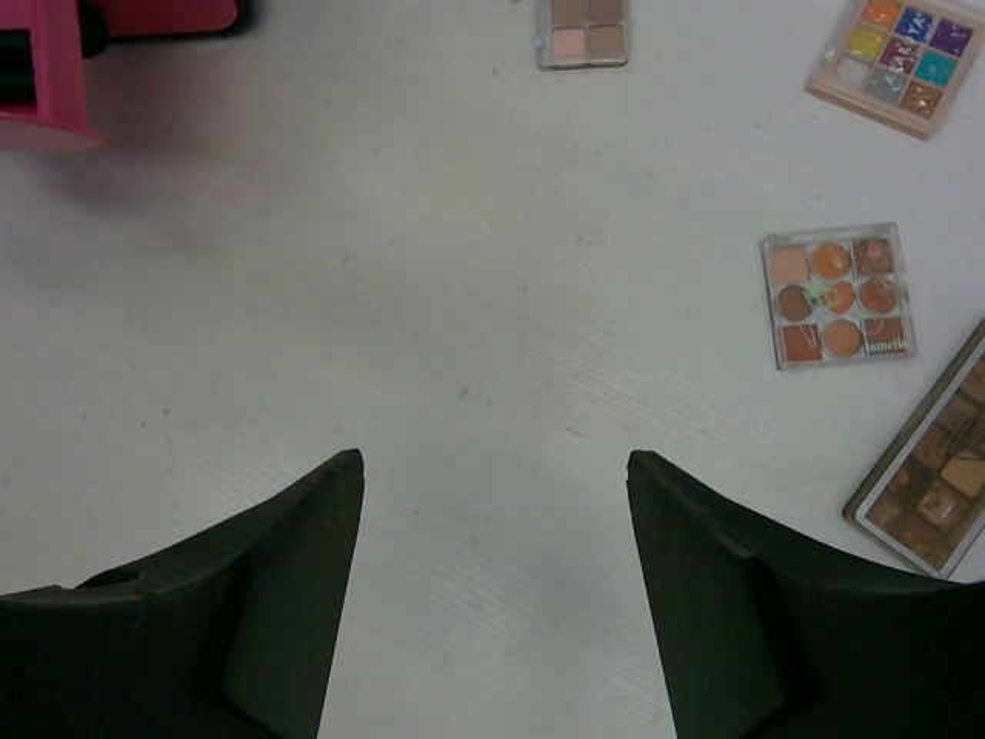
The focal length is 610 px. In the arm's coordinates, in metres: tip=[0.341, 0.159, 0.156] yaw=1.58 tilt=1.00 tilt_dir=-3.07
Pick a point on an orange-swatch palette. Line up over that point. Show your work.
Orange-swatch palette: at (839, 297)
Where the gripper would land: (529, 470)
Error right in the image ~ 0.163 m
Error up in the image ~ 0.086 m
Image right, in the arm's axes = (cos(yaw), sin(yaw)) = (cos(1.58), sin(1.58)) = (-0.009, 1.000)
Image up, in the arm's axes = (-sin(yaw), cos(yaw)) = (-1.000, -0.009)
Move = error right * image right + error up * image up = 0.163 * (-0.009, 1.000) + 0.086 * (-1.000, -0.009) = (-0.087, 0.162) m
New position = tip + move = (0.341, 0.159) + (-0.087, 0.162) = (0.254, 0.321) m
Distance to move = sqrt((-0.087)**2 + 0.162**2) = 0.184 m
Already lined up (within 0.02 m)? 0.184 >= 0.02, so no
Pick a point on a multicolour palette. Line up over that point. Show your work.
Multicolour palette: at (896, 42)
Where the gripper would land: (529, 470)
Error right in the image ~ 0.206 m
Error up in the image ~ 0.227 m
Image right, in the arm's axes = (cos(yaw), sin(yaw)) = (cos(1.58), sin(1.58)) = (-0.009, 1.000)
Image up, in the arm's axes = (-sin(yaw), cos(yaw)) = (-1.000, -0.009)
Move = error right * image right + error up * image up = 0.206 * (-0.009, 1.000) + 0.227 * (-1.000, -0.009) = (-0.229, 0.204) m
New position = tip + move = (0.341, 0.159) + (-0.229, 0.204) = (0.112, 0.363) m
Distance to move = sqrt((-0.229)**2 + 0.204**2) = 0.307 m
Already lined up (within 0.02 m)? 0.307 >= 0.02, so no
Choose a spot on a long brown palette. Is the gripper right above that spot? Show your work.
Long brown palette: at (931, 478)
Where the gripper would land: (529, 470)
Error right in the image ~ 0.199 m
Error up in the image ~ -0.007 m
Image right, in the arm's axes = (cos(yaw), sin(yaw)) = (cos(1.58), sin(1.58)) = (-0.009, 1.000)
Image up, in the arm's axes = (-sin(yaw), cos(yaw)) = (-1.000, -0.009)
Move = error right * image right + error up * image up = 0.199 * (-0.009, 1.000) + (-0.007) * (-1.000, -0.009) = (0.005, 0.199) m
New position = tip + move = (0.341, 0.159) + (0.005, 0.199) = (0.346, 0.358) m
Distance to move = sqrt(0.005**2 + 0.199**2) = 0.199 m
Lined up (within 0.02 m)? 0.199 >= 0.02, so no
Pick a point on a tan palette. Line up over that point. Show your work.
Tan palette: at (582, 30)
Where the gripper would land: (529, 470)
Error right in the image ~ 0.036 m
Error up in the image ~ 0.248 m
Image right, in the arm's axes = (cos(yaw), sin(yaw)) = (cos(1.58), sin(1.58)) = (-0.009, 1.000)
Image up, in the arm's axes = (-sin(yaw), cos(yaw)) = (-1.000, -0.009)
Move = error right * image right + error up * image up = 0.036 * (-0.009, 1.000) + 0.248 * (-1.000, -0.009) = (-0.248, 0.034) m
New position = tip + move = (0.341, 0.159) + (-0.248, 0.034) = (0.093, 0.193) m
Distance to move = sqrt((-0.248)**2 + 0.034**2) = 0.250 m
Already lined up (within 0.02 m)? 0.250 >= 0.02, so no
